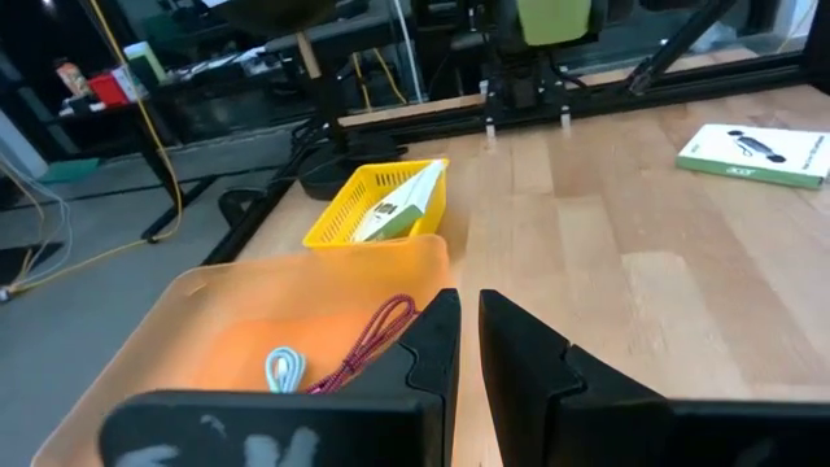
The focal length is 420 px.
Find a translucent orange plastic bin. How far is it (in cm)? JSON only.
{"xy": [298, 300], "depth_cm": 39.1}
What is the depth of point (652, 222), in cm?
39.3
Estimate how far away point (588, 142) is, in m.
0.545
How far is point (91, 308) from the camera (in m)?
2.126
